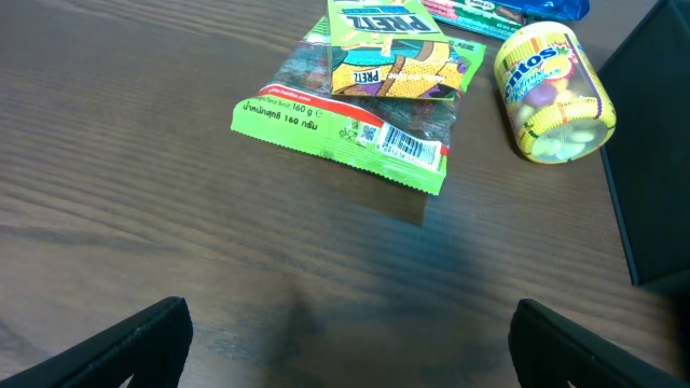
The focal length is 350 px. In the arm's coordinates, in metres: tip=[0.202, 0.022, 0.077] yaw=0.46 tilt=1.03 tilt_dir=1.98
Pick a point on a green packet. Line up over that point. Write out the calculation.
Green packet: pixel (384, 135)
Going straight down, the gripper lands at: (329, 361)
Offset right in the picture: about 0.027 m
Offset up in the picture: about 0.123 m
Picture right, in the arm's axes = (cos(yaw), sin(yaw)) = (cos(0.46), sin(0.46)) = (0.896, 0.444)
Picture up, in the arm's axes = (-sin(yaw), cos(yaw)) = (-0.444, 0.896)
Move = offset right * picture right + offset up * picture up = 0.027 * (0.896, 0.444) + 0.123 * (-0.444, 0.896) = (-0.030, 0.122) m
Goal = tip + move = (0.202, 0.022) + (-0.030, 0.122) = (0.172, 0.144) m
Distance to move = sqrt((-0.030)^2 + 0.122^2) = 0.126 m
Lined up before the move (within 0.02 m)? 0.126 >= 0.02, so no
